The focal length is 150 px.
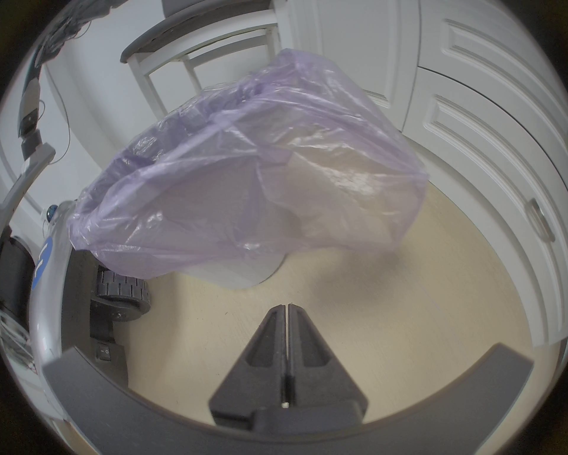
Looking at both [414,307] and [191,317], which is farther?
[191,317]

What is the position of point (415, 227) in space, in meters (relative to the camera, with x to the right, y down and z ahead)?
(0.270, 0.000, 0.257)

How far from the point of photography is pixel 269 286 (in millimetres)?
251

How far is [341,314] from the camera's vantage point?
0.683ft

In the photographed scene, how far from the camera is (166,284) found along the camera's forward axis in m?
0.275

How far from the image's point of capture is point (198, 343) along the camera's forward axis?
20.6cm

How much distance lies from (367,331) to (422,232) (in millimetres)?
223

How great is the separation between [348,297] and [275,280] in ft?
0.406

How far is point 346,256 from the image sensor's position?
25.8cm

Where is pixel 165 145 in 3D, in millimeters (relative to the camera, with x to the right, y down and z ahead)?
(-170, -118, 168)

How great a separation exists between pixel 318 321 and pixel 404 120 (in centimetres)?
48.8

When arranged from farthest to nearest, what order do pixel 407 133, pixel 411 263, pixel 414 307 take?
pixel 407 133 → pixel 411 263 → pixel 414 307

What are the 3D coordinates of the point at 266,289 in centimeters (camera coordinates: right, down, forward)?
(-3.0, 10.4, 24.8)

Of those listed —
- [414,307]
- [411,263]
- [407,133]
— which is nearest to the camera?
[414,307]

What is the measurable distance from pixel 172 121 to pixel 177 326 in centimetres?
34.9

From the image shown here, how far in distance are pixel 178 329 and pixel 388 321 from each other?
1.203 ft

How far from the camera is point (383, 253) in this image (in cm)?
24.6

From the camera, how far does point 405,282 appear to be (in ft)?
0.693

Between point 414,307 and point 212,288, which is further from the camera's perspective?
point 212,288

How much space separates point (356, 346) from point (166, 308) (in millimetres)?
354

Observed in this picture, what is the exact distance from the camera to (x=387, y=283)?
21.8cm

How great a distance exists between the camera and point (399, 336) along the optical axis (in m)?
0.170
